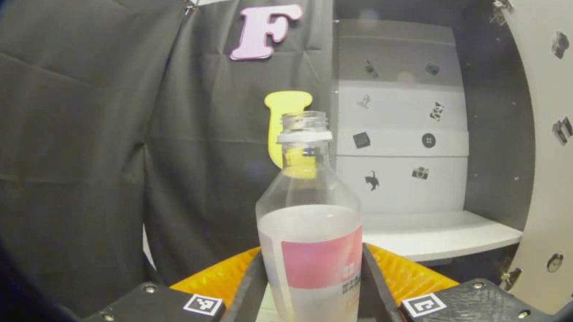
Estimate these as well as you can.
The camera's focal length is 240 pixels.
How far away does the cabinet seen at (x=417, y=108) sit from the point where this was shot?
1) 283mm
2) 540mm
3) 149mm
2
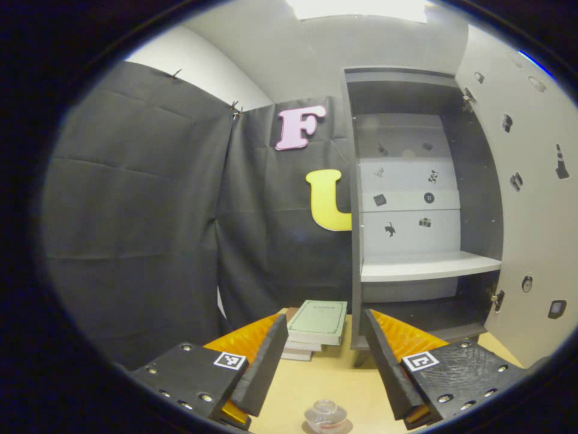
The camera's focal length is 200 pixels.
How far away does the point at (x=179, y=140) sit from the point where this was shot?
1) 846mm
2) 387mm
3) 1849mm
1
